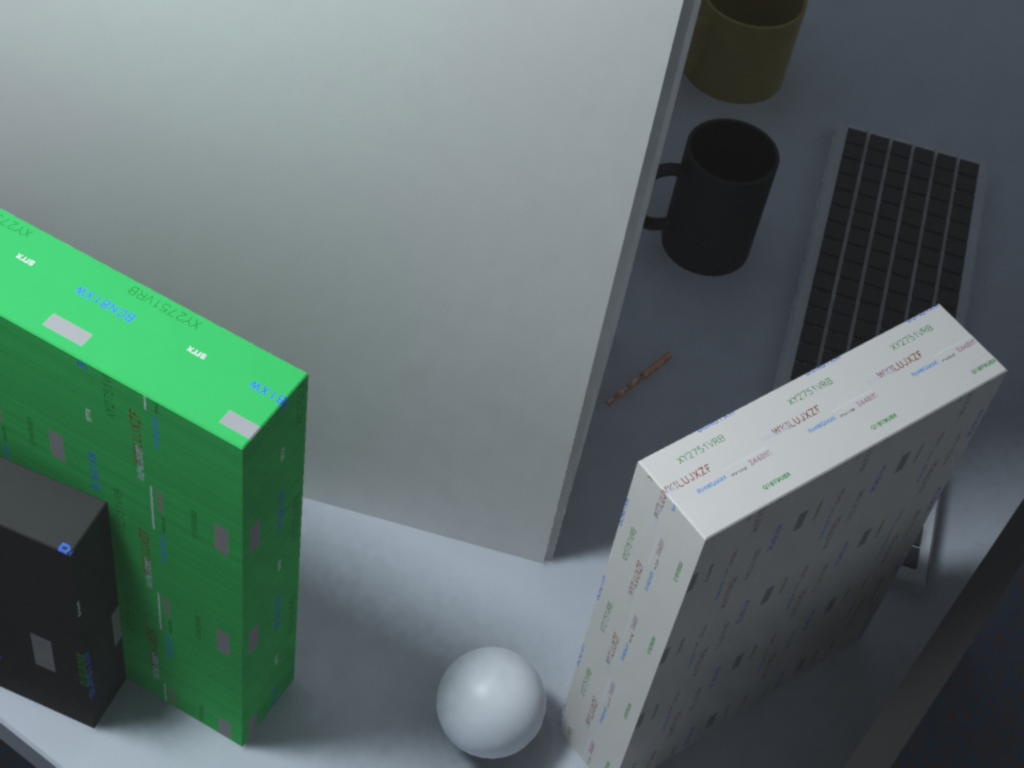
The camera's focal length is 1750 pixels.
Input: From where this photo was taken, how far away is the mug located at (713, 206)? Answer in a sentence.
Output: The z-distance from the camera to the mug located at (713, 206) is 129.4 centimetres.
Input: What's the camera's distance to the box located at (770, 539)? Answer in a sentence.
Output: The box located at (770, 539) is at a depth of 90.6 centimetres.
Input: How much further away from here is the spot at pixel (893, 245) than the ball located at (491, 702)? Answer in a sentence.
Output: Depth-wise, the spot at pixel (893, 245) exceeds the ball located at (491, 702) by 34.5 centimetres.
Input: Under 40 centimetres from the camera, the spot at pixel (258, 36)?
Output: no
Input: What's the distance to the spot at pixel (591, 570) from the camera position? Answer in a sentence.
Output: From where the picture was taken, the spot at pixel (591, 570) is about 117.1 centimetres away.
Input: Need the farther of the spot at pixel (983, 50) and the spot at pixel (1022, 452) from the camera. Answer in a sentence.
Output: Out of the spot at pixel (983, 50) and the spot at pixel (1022, 452), the one further from the camera is the spot at pixel (983, 50).
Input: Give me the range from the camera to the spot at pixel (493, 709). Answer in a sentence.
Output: The spot at pixel (493, 709) sits 103.0 centimetres from the camera.
